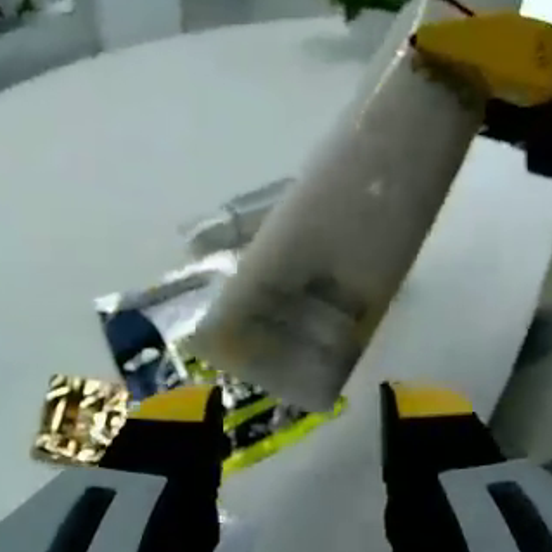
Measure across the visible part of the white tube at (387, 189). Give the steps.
Actual span: about 4.3 cm
Edges: (318, 146), (434, 219)
Span in the image = sqrt((434 - 318)^2 + (219 - 146)^2) = 137 px
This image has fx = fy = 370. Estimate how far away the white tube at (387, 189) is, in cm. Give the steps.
Depth = focal length * actual span / span in the image = 370 * 4.3 / 137 = 11.6 cm
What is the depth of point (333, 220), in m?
0.108
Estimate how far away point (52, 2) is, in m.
3.401
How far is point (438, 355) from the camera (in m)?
0.234
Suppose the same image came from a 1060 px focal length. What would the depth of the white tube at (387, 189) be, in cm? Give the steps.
Depth = focal length * actual span / span in the image = 1060 * 4.3 / 137 = 33.3 cm
